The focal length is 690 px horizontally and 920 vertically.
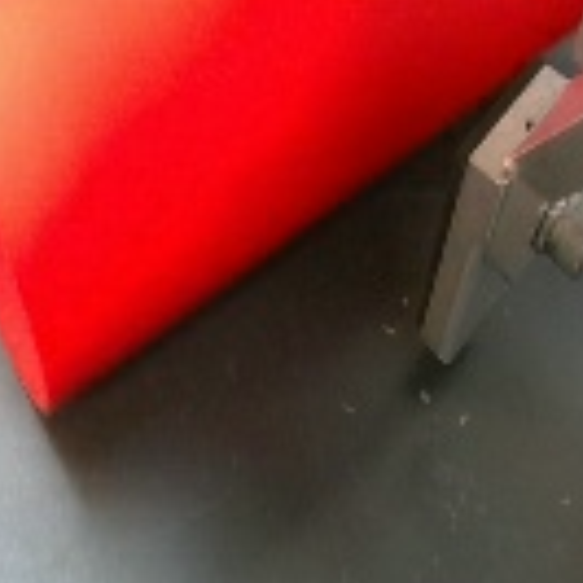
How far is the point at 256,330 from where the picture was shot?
13.5 cm

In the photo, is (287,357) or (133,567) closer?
(133,567)

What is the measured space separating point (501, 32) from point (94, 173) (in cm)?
9.6

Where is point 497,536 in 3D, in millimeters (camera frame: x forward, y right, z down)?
(122, 36, 32)

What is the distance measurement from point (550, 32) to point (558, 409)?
0.076 metres

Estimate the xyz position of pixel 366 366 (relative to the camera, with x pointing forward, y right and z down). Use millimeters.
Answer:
(134, 14, 11)

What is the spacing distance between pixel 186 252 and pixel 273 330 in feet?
0.102

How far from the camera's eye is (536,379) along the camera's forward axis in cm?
13.8

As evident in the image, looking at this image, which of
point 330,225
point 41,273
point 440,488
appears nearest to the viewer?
point 41,273

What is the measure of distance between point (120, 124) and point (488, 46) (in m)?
0.085

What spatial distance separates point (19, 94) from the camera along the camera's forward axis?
102 millimetres

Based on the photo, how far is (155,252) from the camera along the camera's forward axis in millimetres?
109

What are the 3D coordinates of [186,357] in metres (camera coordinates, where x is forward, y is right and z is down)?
(0.130, -0.020, 0.009)

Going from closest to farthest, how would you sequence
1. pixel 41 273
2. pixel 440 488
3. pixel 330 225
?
pixel 41 273
pixel 440 488
pixel 330 225

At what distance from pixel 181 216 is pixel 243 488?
0.037 meters

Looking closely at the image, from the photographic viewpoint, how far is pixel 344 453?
125mm

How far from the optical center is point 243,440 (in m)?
0.124

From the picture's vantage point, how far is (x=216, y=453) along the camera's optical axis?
12.2cm

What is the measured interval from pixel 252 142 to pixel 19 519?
0.202ft

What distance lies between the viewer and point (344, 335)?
0.137 metres

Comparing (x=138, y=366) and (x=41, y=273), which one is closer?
(x=41, y=273)

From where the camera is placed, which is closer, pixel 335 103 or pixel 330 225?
pixel 335 103

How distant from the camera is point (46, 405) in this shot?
0.370ft
